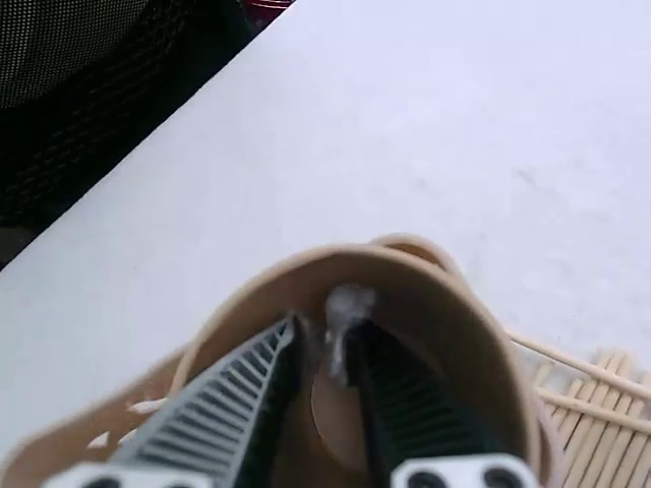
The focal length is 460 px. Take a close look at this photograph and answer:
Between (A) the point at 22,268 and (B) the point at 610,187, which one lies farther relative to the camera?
(A) the point at 22,268

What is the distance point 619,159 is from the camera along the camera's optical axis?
264 millimetres

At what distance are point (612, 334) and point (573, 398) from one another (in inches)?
1.60

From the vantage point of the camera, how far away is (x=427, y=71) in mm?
315

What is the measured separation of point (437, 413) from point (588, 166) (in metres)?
0.232

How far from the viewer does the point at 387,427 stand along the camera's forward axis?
0.090m

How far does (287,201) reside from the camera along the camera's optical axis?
0.312 meters

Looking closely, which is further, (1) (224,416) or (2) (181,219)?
(2) (181,219)

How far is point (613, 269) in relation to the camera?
0.248 metres

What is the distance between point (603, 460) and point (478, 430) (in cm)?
18.0

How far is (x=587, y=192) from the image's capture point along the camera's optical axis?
0.263m

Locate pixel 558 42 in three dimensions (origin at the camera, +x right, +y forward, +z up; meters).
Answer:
(0.149, 0.296, 0.130)

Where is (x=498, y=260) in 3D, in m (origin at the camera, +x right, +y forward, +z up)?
(0.099, 0.264, -0.009)

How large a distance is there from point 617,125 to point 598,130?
1.1 cm

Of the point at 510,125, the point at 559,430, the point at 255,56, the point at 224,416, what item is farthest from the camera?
the point at 255,56

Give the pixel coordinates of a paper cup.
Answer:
(458, 316)

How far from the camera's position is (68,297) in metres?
0.334

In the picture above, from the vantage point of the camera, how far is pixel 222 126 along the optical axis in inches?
13.59
